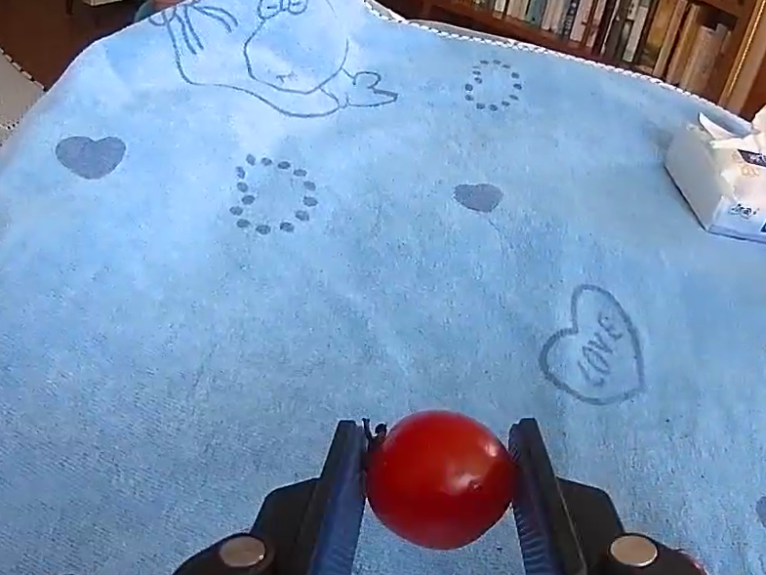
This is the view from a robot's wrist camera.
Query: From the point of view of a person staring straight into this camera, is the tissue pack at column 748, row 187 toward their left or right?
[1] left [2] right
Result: [1] left
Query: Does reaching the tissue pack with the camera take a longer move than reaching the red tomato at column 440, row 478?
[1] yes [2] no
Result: [1] yes
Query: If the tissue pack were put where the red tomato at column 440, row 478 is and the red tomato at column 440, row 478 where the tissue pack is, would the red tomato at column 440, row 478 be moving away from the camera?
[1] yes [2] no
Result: [1] yes
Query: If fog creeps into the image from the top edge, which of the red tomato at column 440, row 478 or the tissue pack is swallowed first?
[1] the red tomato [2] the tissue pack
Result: [2] the tissue pack
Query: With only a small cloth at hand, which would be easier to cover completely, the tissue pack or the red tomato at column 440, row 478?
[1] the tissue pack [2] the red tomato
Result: [2] the red tomato
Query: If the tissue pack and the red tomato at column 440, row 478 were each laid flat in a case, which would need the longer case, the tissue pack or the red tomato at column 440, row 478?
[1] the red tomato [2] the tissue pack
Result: [2] the tissue pack
